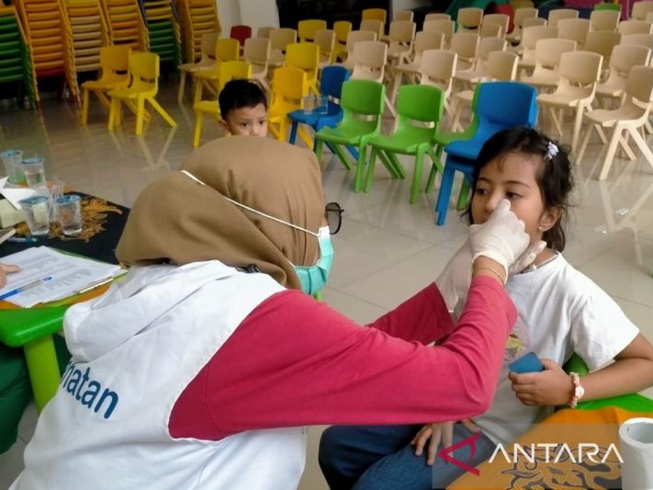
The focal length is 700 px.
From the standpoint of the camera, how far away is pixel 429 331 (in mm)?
1528

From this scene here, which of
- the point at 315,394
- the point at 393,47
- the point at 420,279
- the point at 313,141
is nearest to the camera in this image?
the point at 315,394

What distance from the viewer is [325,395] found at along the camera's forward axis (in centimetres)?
104

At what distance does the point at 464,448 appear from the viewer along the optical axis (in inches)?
56.8

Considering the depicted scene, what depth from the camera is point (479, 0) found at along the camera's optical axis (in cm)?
1119

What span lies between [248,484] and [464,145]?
11.6ft

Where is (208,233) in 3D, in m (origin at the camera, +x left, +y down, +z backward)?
(0.20, -0.02, -1.19)

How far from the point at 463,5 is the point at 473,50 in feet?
16.5

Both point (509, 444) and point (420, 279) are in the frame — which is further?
point (420, 279)

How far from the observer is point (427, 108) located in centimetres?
490

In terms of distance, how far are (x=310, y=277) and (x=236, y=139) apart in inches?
16.6

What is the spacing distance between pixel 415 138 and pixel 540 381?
12.0 feet

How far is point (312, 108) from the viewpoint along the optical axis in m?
5.94

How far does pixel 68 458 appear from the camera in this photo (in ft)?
3.69

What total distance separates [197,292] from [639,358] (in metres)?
0.90

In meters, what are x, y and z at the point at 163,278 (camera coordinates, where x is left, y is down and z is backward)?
(0.26, 0.05, -1.12)

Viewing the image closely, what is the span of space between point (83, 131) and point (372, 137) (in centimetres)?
399

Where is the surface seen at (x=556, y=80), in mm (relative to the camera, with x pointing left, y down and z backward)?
(-2039, -1460, -6213)

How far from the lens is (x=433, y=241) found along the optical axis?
410cm

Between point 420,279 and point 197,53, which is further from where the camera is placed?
point 197,53

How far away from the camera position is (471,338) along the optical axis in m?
1.08

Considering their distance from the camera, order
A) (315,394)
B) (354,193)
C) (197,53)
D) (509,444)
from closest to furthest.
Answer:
1. (315,394)
2. (509,444)
3. (354,193)
4. (197,53)

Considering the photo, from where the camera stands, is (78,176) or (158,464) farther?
(78,176)
